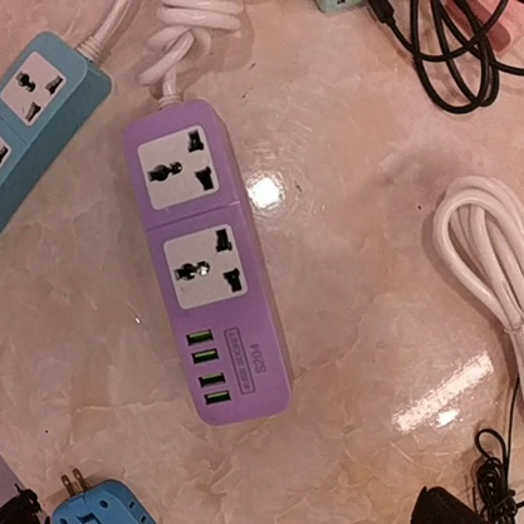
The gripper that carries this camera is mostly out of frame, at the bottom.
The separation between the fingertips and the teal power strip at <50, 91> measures 22 centimetres.
